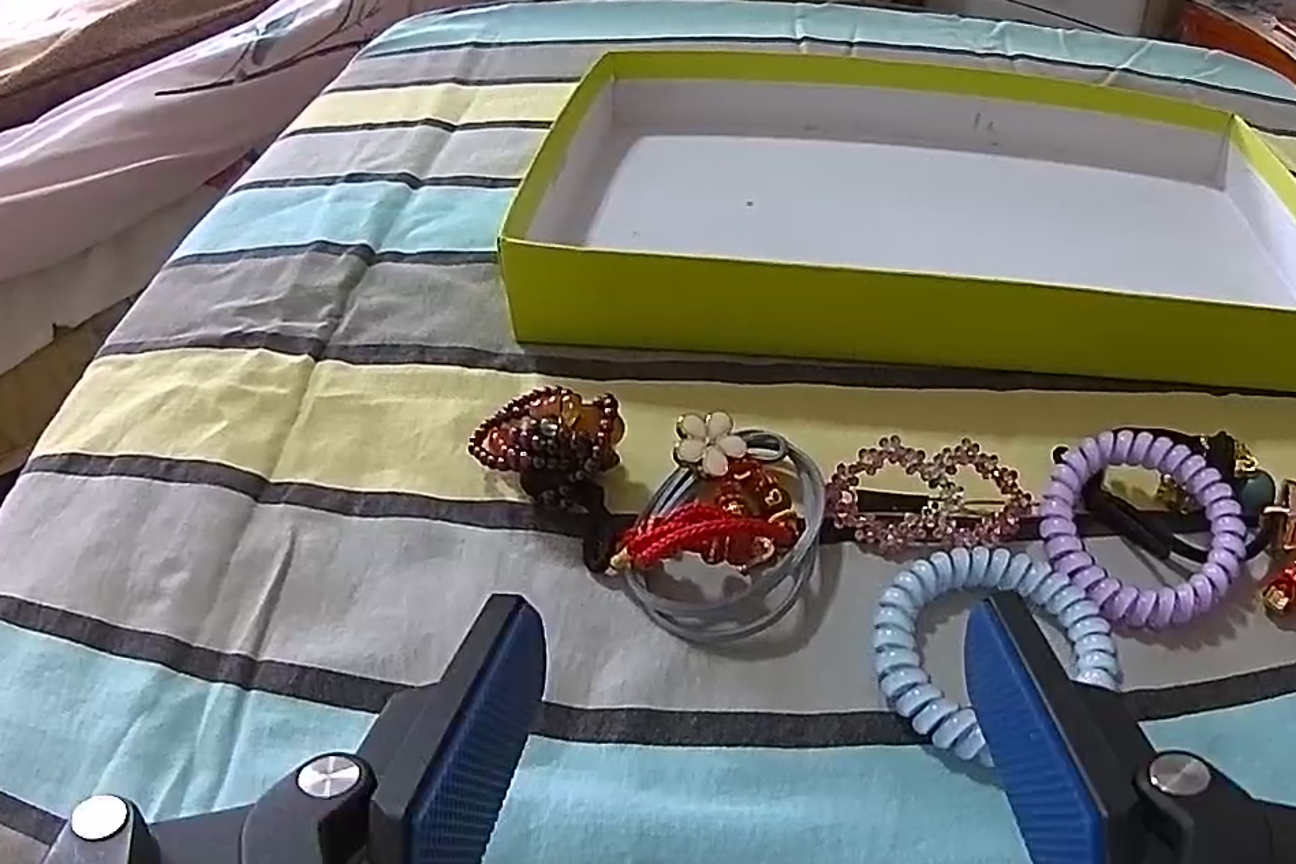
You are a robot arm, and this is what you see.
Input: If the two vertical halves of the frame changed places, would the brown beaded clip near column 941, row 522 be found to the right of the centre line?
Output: No.
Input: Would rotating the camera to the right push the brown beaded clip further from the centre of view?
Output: No.
